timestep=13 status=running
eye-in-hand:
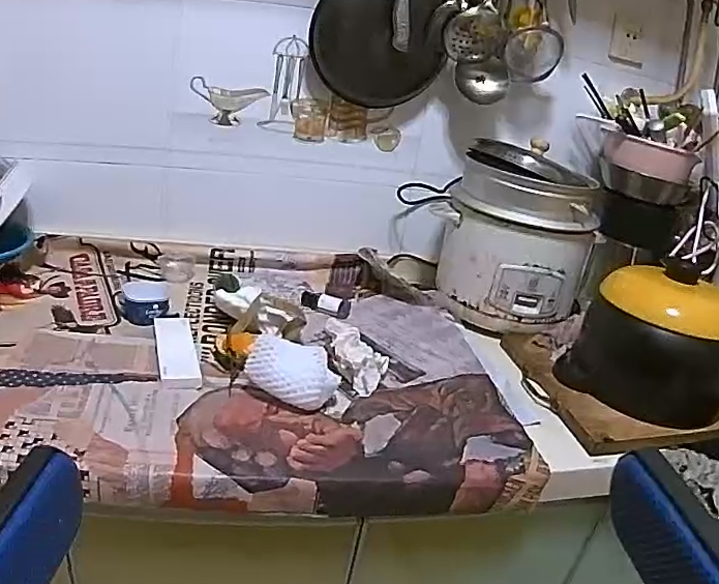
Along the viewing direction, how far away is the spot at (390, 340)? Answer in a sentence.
The camera sees the spot at (390, 340) at a depth of 0.926 metres.
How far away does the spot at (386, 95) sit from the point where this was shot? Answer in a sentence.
From the look of it, the spot at (386, 95) is 0.991 metres from the camera.
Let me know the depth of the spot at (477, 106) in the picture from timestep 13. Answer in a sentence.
Relative to the camera, the spot at (477, 106) in the picture from timestep 13 sits at a depth of 1.071 metres.
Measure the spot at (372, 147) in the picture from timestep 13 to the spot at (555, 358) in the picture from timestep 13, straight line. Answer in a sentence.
The distance separating the spot at (372, 147) in the picture from timestep 13 and the spot at (555, 358) in the picture from timestep 13 is roughly 0.465 metres.
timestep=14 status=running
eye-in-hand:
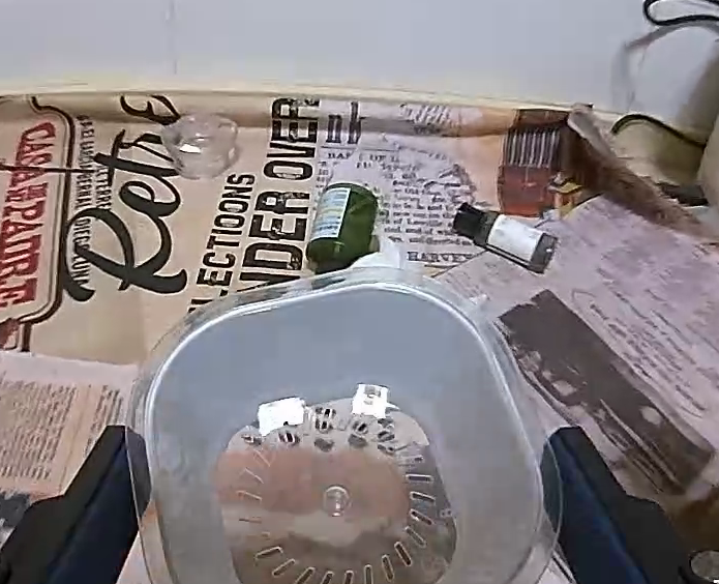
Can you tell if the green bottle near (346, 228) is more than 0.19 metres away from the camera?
Yes.
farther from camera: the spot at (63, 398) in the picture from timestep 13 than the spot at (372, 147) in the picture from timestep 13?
No.
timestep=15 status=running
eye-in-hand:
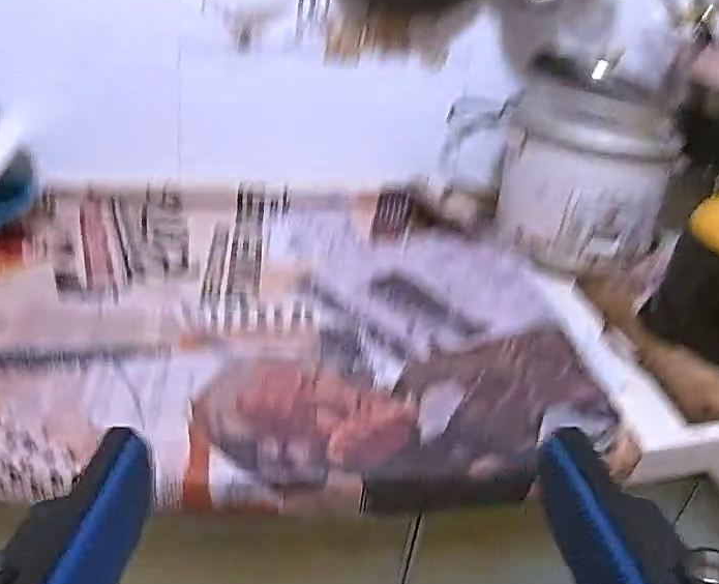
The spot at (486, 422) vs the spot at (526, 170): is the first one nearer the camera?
Yes.
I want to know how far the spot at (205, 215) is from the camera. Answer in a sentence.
The spot at (205, 215) sits 0.914 metres from the camera.
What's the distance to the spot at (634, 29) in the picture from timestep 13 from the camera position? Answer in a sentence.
Along the camera's viewing axis, the spot at (634, 29) in the picture from timestep 13 is 1.057 metres out.
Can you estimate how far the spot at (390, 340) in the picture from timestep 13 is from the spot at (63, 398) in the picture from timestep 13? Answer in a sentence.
Taking depth into account, the spot at (63, 398) in the picture from timestep 13 and the spot at (390, 340) in the picture from timestep 13 are 0.467 metres apart.
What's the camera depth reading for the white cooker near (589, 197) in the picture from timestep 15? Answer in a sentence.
From where the picture was taken, the white cooker near (589, 197) in the picture from timestep 15 is about 0.760 metres away.
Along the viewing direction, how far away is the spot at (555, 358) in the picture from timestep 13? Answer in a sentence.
The spot at (555, 358) in the picture from timestep 13 appears at a camera distance of 0.891 metres.
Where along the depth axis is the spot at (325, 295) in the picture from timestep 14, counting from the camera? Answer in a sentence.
The camera sees the spot at (325, 295) in the picture from timestep 14 at a depth of 0.117 metres.
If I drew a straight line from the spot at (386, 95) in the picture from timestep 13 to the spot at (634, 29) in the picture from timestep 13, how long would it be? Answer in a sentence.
The 3D distance between the spot at (386, 95) in the picture from timestep 13 and the spot at (634, 29) in the picture from timestep 13 comes to 0.517 metres.
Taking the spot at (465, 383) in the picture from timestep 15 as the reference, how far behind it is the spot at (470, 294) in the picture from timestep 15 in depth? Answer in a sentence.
Relative to the camera, the spot at (470, 294) in the picture from timestep 15 is deeper than the spot at (465, 383) in the picture from timestep 15 by 0.156 metres.
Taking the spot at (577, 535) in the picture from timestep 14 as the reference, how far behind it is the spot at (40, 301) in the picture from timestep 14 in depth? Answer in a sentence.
Taking the spot at (577, 535) in the picture from timestep 14 as the reference, the spot at (40, 301) in the picture from timestep 14 is farther away by 0.293 metres.
